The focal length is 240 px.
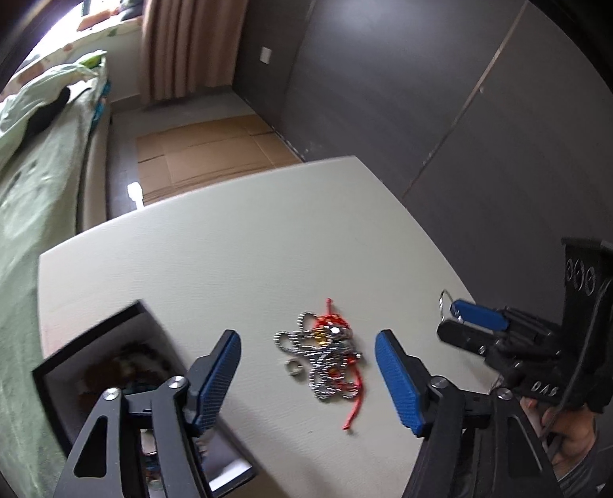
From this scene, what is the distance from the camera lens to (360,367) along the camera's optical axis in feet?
0.589

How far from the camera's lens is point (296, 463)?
0.405 feet

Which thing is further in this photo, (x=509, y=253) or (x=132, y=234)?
(x=509, y=253)

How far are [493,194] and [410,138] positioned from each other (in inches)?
10.77

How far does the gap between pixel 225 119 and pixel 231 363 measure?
4.412ft

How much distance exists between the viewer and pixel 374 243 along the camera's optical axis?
0.258 meters

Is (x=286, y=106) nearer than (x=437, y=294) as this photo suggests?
No

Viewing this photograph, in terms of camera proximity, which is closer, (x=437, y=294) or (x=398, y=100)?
(x=437, y=294)

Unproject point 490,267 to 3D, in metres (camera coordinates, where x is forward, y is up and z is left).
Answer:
(0.503, -0.037, -0.481)

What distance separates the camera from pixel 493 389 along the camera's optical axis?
0.583 feet

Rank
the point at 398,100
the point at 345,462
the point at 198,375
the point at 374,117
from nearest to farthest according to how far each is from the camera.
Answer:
1. the point at 198,375
2. the point at 345,462
3. the point at 398,100
4. the point at 374,117

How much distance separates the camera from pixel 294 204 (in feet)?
0.853

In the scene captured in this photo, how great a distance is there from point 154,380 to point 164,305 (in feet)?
0.211

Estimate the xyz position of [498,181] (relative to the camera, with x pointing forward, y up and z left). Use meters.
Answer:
(0.426, 0.170, -0.448)

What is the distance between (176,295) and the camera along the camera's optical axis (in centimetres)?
17.4

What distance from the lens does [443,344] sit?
0.680ft

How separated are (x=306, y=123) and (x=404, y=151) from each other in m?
0.479

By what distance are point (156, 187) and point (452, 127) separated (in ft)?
3.210

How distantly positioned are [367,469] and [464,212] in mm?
609

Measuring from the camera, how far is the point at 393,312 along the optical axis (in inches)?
8.49

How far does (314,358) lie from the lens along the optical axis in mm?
176

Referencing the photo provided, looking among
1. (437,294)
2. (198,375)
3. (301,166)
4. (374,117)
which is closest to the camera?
(198,375)

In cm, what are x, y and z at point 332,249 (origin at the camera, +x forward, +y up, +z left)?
(23.9, -0.1, -2.5)
